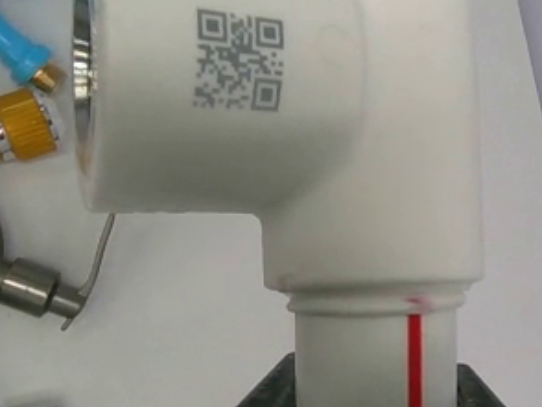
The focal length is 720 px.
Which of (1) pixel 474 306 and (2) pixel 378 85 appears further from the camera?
(1) pixel 474 306

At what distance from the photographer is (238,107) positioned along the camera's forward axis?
8.9 centimetres

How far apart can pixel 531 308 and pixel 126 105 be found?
60.3 cm

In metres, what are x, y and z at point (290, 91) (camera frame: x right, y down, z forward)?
(0.003, -0.014, 0.091)

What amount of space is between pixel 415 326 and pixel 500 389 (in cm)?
54.9

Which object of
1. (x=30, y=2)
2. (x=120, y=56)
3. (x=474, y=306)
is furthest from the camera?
(x=474, y=306)

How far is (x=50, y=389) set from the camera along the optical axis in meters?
0.453

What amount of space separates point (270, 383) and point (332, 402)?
0.024 m

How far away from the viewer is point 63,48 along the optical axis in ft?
1.564

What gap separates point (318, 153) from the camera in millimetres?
96

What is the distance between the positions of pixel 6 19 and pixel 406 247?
0.420m

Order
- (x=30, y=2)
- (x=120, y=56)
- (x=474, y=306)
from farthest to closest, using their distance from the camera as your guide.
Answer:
(x=474, y=306), (x=30, y=2), (x=120, y=56)

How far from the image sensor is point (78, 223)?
1.539ft

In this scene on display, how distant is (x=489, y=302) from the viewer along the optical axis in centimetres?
60.2

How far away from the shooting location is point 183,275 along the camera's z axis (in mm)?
494

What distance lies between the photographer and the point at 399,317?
0.332ft

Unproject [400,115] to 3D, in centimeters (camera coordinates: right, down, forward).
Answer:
(1.8, -1.2, 9.8)

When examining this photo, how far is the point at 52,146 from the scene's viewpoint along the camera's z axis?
444 mm

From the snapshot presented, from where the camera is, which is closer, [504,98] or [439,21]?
[439,21]

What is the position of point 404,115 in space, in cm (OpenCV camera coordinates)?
(1.8, -1.2, 9.8)

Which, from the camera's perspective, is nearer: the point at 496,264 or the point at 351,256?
the point at 351,256

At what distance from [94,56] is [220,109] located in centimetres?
1.4

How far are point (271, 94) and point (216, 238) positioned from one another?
0.418m
